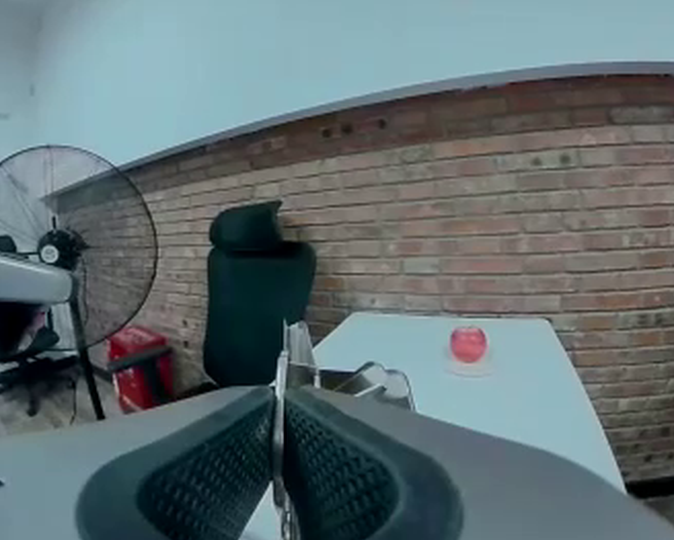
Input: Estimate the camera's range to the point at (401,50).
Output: 78.0 centimetres
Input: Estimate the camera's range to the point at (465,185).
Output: 92.1 centimetres
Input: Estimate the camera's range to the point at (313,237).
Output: 113.1 centimetres
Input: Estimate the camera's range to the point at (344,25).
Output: 81.5 centimetres
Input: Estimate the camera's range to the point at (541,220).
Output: 86.1 centimetres
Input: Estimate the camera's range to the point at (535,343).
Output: 75.4 centimetres
